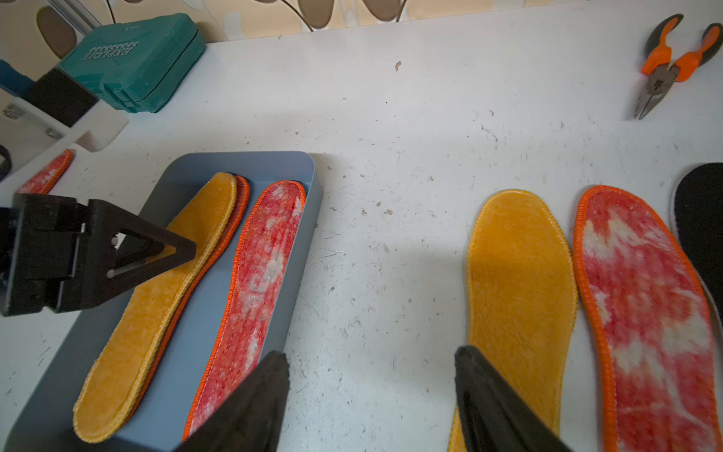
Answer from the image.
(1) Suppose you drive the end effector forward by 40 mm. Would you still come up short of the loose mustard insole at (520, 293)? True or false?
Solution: true
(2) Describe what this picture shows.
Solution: A white table holds mustard and red-and-white insoles, some in a grey bin and some on the tabletop, with a green case, orange-handled pliers and black robot grippers also in view.
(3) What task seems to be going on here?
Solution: Robot grippers seem to be sorting insoles into or out of a grey bin.
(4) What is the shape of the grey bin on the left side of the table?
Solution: Rectangular
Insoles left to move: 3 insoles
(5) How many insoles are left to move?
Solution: There are 3 insoles left to move.
